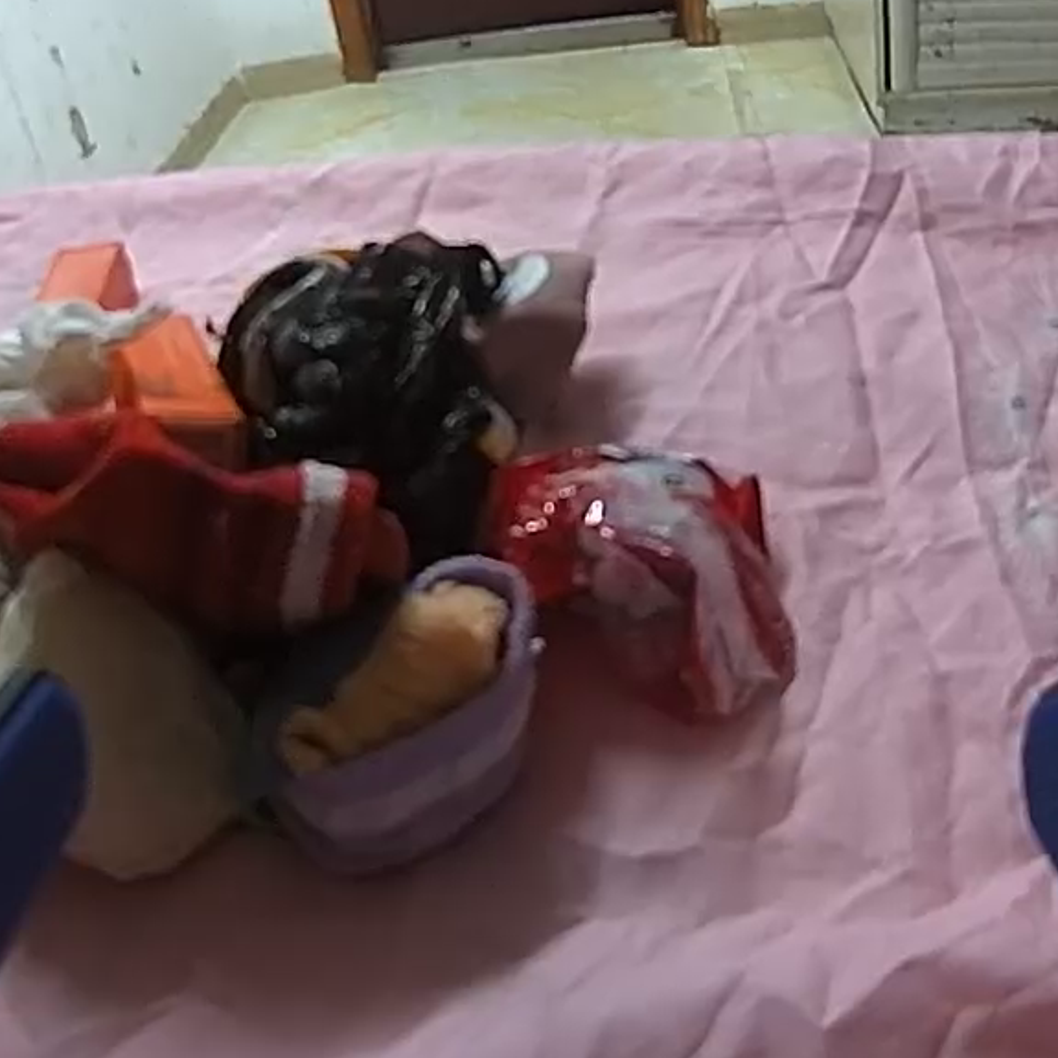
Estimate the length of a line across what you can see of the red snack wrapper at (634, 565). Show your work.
Real size ~ 5.1 cm
Endpoints: (607, 448), (668, 709)
Size in pixels = sqrt((668 - 607)**2 + (709 - 448)**2) = 268 px
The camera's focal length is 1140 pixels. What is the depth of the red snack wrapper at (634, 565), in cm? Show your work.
Depth = focal length * real size / size in pixels = 1140 * 5.1 / 268 = 21.7 cm
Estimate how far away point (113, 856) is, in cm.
17.8
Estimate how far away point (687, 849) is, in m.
0.181
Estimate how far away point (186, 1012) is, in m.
0.163
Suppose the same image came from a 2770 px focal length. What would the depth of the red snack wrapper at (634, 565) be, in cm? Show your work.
Depth = focal length * real size / size in pixels = 2770 * 5.1 / 268 = 52.7 cm
